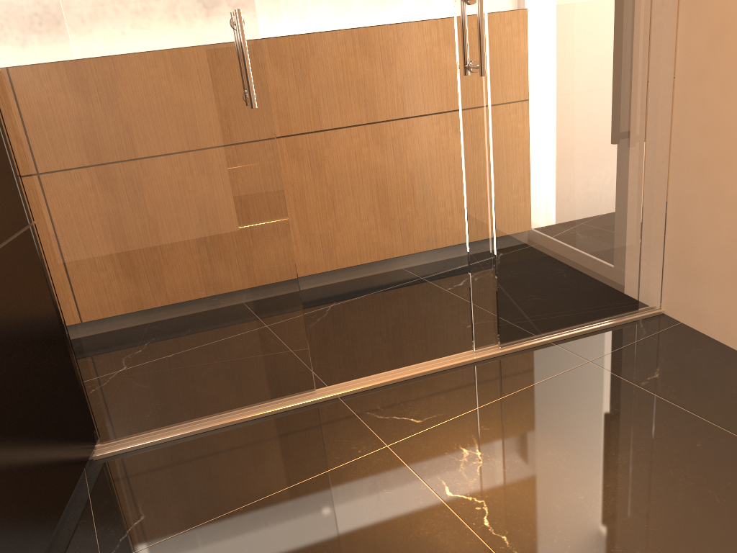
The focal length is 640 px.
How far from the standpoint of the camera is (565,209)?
9.03ft

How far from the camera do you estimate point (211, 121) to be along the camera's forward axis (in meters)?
2.24

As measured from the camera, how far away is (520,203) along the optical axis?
2678mm

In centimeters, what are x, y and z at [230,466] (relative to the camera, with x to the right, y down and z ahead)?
(-50, 69, 233)

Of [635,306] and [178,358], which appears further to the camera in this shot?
[635,306]

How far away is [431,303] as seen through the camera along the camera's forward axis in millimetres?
3501

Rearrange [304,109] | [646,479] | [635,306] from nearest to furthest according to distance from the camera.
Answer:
[646,479] < [635,306] < [304,109]

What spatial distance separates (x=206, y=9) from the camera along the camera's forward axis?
6.97 feet

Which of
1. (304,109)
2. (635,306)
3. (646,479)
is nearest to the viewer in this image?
(646,479)

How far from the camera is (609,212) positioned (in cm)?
282

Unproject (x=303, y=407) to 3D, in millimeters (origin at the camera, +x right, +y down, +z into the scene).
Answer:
(-270, 545, 2646)

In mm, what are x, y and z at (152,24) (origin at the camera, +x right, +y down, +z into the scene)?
(-707, -824, 2092)

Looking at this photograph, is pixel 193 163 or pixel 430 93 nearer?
pixel 193 163

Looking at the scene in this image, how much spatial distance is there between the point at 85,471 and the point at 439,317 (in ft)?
5.86

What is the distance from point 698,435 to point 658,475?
11.1 inches

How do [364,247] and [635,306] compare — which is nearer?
[635,306]

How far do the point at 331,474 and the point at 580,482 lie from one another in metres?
0.83

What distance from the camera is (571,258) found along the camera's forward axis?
112 inches

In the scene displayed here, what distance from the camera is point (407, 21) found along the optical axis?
3.54 metres

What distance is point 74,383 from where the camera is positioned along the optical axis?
2.34 metres

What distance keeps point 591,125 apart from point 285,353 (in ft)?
5.20

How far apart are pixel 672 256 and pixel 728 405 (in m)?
0.83

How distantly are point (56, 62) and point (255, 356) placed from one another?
126 centimetres
